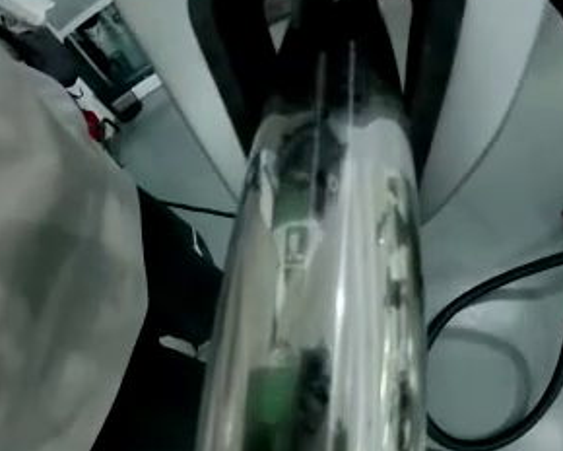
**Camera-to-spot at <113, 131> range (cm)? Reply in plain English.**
It's about 190.2 cm away.

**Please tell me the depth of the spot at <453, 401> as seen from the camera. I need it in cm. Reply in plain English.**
Roughly 65.0 cm from the viewpoint.

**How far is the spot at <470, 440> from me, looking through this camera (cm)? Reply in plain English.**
Somewhere near 58.1 cm.

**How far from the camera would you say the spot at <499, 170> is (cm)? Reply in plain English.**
The camera is 97.7 cm from the spot at <499, 170>.

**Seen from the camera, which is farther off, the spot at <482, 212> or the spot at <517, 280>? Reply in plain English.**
The spot at <482, 212> is the more distant one.

